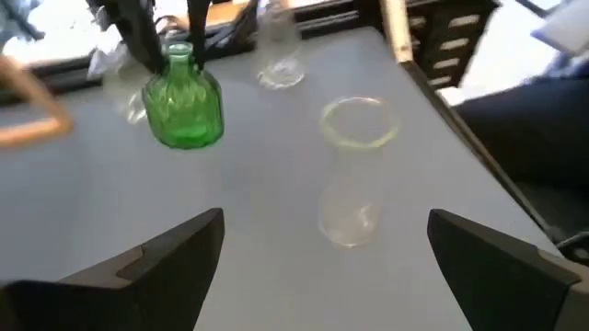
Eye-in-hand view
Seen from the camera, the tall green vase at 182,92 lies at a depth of 23.8 cm.
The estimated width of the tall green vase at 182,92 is 6.1 cm.
